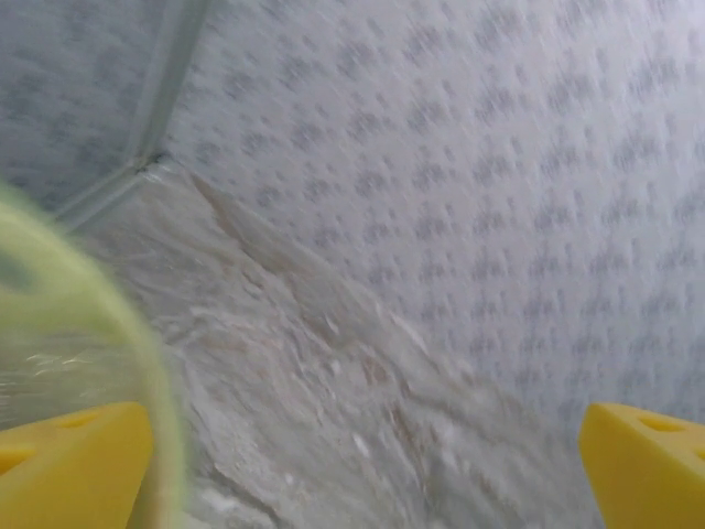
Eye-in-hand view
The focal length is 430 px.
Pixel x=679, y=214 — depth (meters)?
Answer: 0.566 m
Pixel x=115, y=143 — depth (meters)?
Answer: 0.613 m
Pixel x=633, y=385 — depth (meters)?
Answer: 0.758 m
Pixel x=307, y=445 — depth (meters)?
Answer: 0.522 m
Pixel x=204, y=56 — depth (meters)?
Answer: 0.590 m
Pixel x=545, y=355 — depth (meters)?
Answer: 0.766 m
